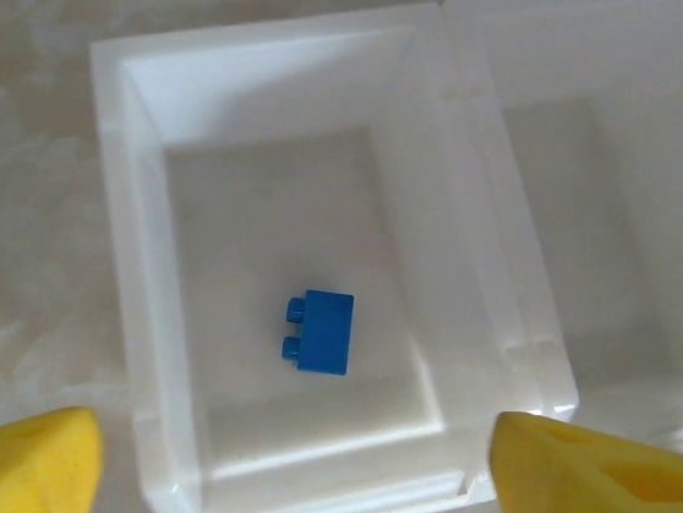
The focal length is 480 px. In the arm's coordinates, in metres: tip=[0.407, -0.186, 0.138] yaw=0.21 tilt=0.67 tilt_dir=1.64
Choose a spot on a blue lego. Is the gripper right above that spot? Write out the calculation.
Blue lego: pixel (320, 349)
Where the gripper would land: (264, 394)
Offset right in the image ≈ 0.019 m
Offset up in the image ≈ 0.018 m
Image right, in the arm's axes = (cos(yaw), sin(yaw)) = (cos(0.21), sin(0.21)) = (0.978, 0.208)
Image up, in the arm's axes = (-sin(yaw), cos(yaw)) = (-0.208, 0.978)
Move = offset right × image right + offset up × image up = 0.019 × (0.978, 0.208) + 0.018 × (-0.208, 0.978) = (0.015, 0.022) m
New position = tip + move = (0.407, -0.186) + (0.015, 0.022) = (0.422, -0.164) m
Distance to move = √(0.015² + 0.022²) = 0.027 m
Lined up (within 0.02 m)? 0.027 ≥ 0.02, so no
